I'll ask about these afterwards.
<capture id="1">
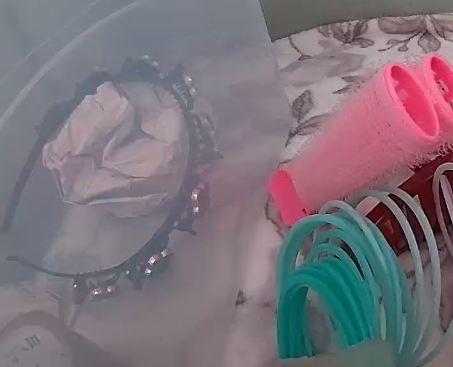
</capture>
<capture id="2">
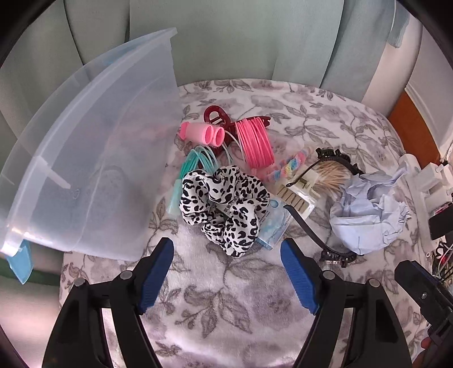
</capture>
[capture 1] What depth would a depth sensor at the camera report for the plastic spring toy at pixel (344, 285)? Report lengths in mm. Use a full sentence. The plastic spring toy at pixel (344, 285) lies at roughly 95 millimetres from the camera.
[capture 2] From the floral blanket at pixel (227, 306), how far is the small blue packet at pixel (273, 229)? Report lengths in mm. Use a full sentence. The real-world distance between the floral blanket at pixel (227, 306) and the small blue packet at pixel (273, 229) is approximately 91 millimetres.
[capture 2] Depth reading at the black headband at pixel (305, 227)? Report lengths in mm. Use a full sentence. The camera sees the black headband at pixel (305, 227) at a depth of 142 millimetres.
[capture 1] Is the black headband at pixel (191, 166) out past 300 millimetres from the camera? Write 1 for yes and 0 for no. 0
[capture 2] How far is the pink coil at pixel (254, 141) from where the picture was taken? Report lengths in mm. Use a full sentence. The pink coil at pixel (254, 141) appears at a camera distance of 172 millimetres.
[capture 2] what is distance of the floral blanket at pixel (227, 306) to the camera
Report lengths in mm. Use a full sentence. The camera sees the floral blanket at pixel (227, 306) at a depth of 148 millimetres.
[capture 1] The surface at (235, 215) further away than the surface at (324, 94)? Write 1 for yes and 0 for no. 0
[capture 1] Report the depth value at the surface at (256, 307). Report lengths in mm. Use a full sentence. The z-distance from the camera to the surface at (256, 307) is 150 millimetres.
